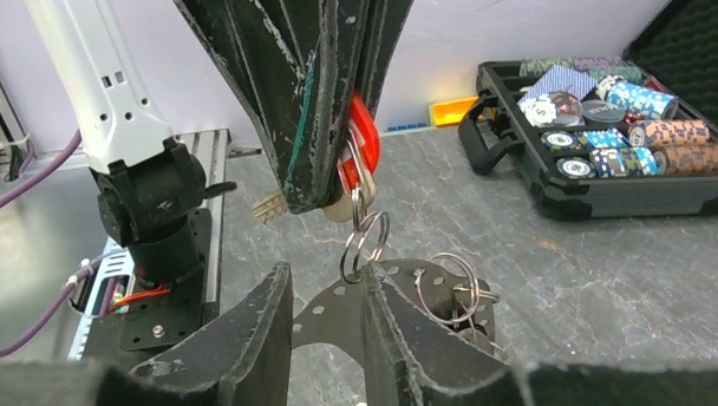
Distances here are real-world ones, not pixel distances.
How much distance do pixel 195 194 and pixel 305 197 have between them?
325 millimetres

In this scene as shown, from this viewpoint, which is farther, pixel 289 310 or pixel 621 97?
pixel 621 97

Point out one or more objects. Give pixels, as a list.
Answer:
- keyring [418, 280]

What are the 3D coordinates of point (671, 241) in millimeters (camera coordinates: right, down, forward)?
(311, 39, 524)

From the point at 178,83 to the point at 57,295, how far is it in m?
0.352

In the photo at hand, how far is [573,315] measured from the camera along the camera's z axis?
45.0cm

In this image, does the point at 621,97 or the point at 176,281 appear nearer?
the point at 176,281

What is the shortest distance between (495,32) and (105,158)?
0.584m

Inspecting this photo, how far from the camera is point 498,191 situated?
0.605 metres

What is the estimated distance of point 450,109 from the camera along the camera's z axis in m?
0.775

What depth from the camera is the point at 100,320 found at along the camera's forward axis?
0.459 m

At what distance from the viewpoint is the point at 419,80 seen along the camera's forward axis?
0.782 metres

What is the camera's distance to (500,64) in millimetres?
767

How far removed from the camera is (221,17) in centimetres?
13.7

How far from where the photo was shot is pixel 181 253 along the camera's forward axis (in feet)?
1.542

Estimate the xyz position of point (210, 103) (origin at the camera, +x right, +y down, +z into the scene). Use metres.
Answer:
(-0.220, -0.147, 0.745)

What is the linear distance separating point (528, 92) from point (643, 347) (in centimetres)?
37.0

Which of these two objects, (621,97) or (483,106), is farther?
(483,106)
